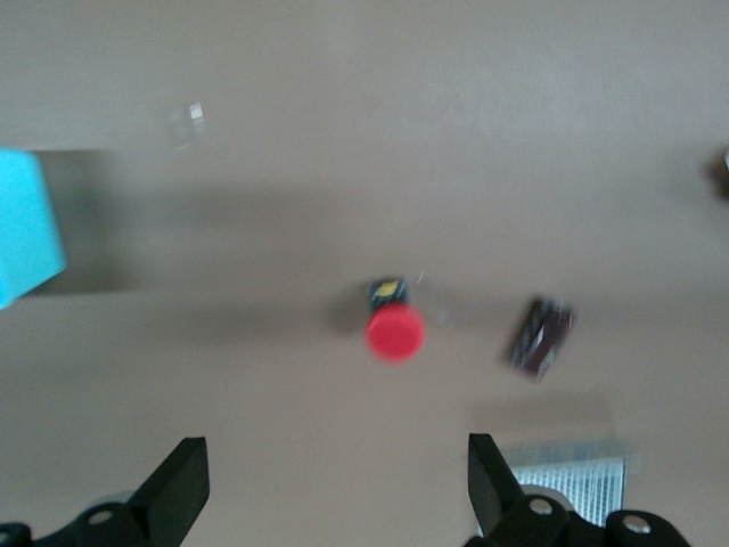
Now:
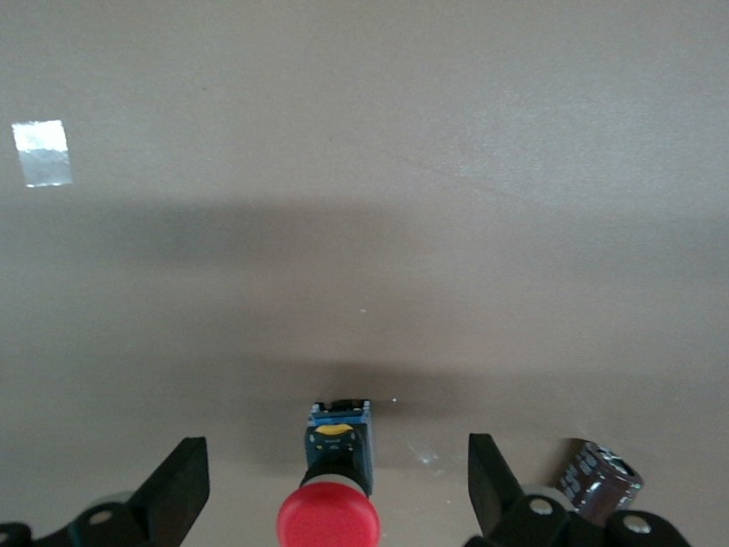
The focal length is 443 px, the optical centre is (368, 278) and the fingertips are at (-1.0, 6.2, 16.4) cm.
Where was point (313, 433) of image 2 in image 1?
[373, 296]
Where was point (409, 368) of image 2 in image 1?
[430, 252]
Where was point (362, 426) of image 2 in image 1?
[405, 287]
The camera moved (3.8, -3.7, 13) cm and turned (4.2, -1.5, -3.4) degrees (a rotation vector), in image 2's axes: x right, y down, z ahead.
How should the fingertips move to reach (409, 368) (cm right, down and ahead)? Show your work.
In image 1: (430, 252)
Lens distortion: small
Without the rotation = (430, 252) rotated by (-4.2, 1.5, 3.4) degrees = (442, 289)
Parallax in y = 289 − 368 = -79 px
Pixels from centre = 289 − 278 = 11 px
Depth = (focal length × move down − pixels from centre × move ahead) / parallax = (443 × (-3.7) − 11 × 13) / (-79) = (-1639.1 − 143) / (-79) = -1782.1 / (-79) = 22.6 cm
Right of the camera = (x − centre x) × depth / focal length = (409 − 368) × 22.6 / 443 = 2.1 cm
Down from the camera = (y − centre y) × depth / focal length = (368 − 278) × 22.6 / 443 = 4.6 cm
From the fingertips = (right, down, depth) − fingertips = (2.1, 4.6, 22.6) − (-1.0, 6.2, 16.4) = (3.1, -1.6, 6.2) cm
Between the fingers? no
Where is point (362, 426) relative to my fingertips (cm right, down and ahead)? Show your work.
In image 1: (405, 287)
Lens distortion: small
Without the rotation = (405, 287) rotated by (-4.2, 1.5, 3.4) degrees = (415, 322)
Parallax in y = 322 − 426 = -104 px
Pixels from centre = 322 − 278 = 44 px
Depth = (focal length × move down − pixels from centre × move ahead) / parallax = (443 × (-3.7) − 44 × 13) / (-104) = (-1639.1 − 572) / (-104) = -2211.1 / (-104) = 21.3 cm
Right of the camera = (x − centre x) × depth / focal length = (362 − 368) × 21.3 / 443 = -0.3 cm
Down from the camera = (y − centre y) × depth / focal length = (426 − 278) × 21.3 / 443 = 7.1 cm
From the fingertips = (right, down, depth) − fingertips = (-0.3, 7.1, 21.3) − (-1.0, 6.2, 16.4) = (0.7, 0.9, 4.9) cm
Between the fingers? no
